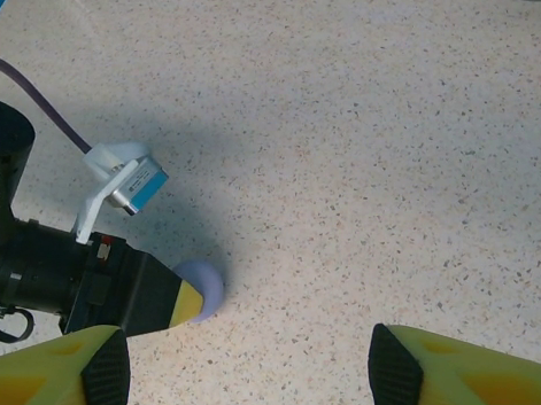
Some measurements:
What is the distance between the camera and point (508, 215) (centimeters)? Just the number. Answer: 35.0
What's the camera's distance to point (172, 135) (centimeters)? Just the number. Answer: 46.9
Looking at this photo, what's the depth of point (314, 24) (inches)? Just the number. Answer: 18.8
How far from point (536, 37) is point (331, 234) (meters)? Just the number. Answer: 0.254
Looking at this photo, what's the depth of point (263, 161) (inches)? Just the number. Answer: 16.8
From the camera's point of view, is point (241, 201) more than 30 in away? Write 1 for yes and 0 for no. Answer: 0
